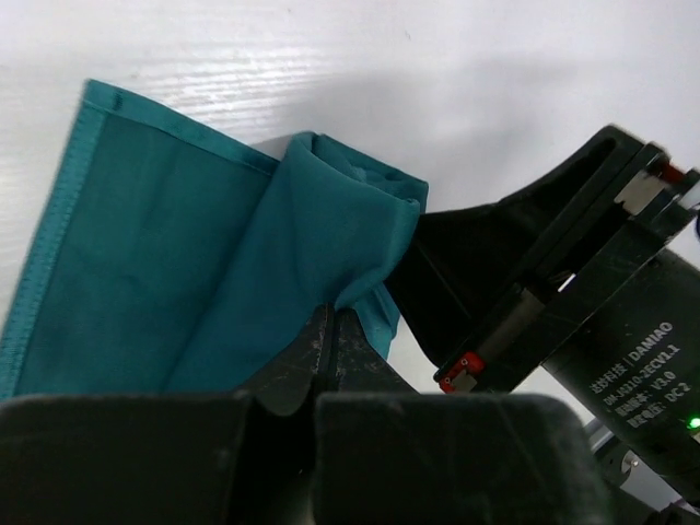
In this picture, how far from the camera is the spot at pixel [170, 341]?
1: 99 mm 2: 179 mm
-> 2
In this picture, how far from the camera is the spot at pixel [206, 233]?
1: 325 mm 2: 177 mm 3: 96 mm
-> 2
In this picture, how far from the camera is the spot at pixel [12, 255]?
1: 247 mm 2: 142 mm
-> 2
